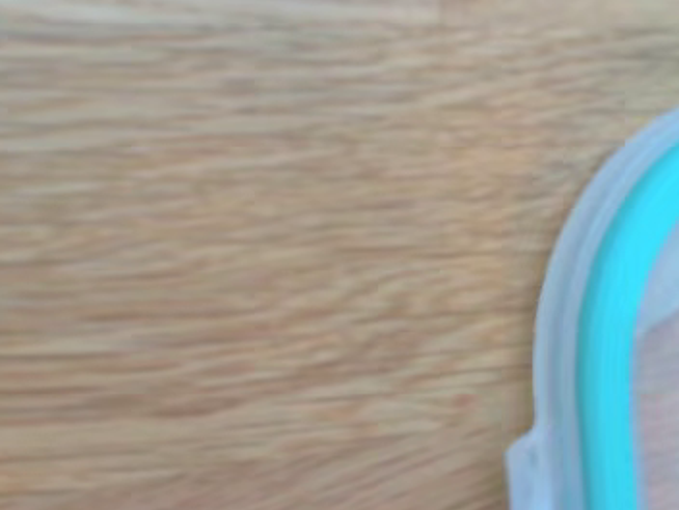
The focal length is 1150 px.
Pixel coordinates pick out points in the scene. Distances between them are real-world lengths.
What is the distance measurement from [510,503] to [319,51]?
0.064m

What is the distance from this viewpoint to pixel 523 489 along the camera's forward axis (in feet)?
0.504

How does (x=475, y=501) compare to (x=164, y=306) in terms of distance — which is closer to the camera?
(x=164, y=306)

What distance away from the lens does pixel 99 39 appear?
0.124 metres

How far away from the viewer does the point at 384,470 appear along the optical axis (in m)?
0.144

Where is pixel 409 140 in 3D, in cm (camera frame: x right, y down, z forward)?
(0.9, -1.4, 14.3)

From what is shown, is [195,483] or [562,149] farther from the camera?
[562,149]

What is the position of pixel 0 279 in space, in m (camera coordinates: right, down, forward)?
(-0.036, 0.003, 0.120)

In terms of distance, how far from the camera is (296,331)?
0.137 meters

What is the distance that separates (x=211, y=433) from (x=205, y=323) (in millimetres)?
13

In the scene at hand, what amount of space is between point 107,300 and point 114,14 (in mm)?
31

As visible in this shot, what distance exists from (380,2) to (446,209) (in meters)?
0.027

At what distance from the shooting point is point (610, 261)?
154 millimetres

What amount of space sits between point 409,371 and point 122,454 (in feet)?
0.125

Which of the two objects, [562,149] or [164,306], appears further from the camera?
[562,149]

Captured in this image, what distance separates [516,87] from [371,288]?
0.108ft

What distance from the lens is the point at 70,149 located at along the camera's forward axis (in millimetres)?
123

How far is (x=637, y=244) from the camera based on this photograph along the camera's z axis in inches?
6.15

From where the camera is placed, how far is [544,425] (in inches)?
6.11

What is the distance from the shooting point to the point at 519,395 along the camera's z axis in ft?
0.503

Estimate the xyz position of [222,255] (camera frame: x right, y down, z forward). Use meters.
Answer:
(-0.013, 0.000, 0.132)
